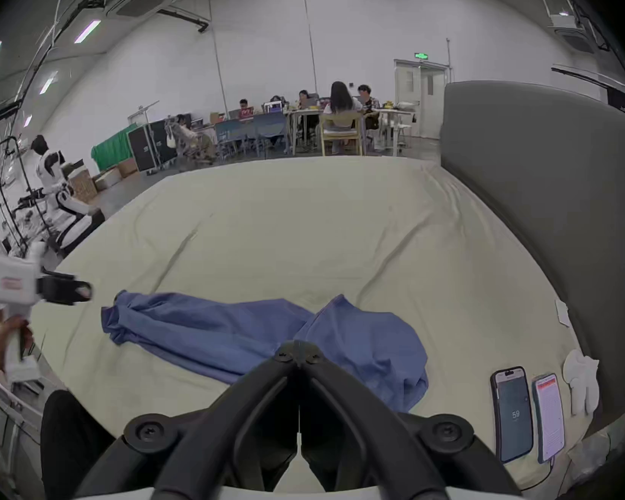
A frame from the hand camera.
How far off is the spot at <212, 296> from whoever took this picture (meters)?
0.424 meters

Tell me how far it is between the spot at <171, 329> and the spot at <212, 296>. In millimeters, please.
122 millimeters

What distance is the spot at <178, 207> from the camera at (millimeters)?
833 millimeters

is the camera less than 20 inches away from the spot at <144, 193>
no

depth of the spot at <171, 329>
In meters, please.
0.317 meters

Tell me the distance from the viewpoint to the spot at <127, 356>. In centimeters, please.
29.0 centimeters

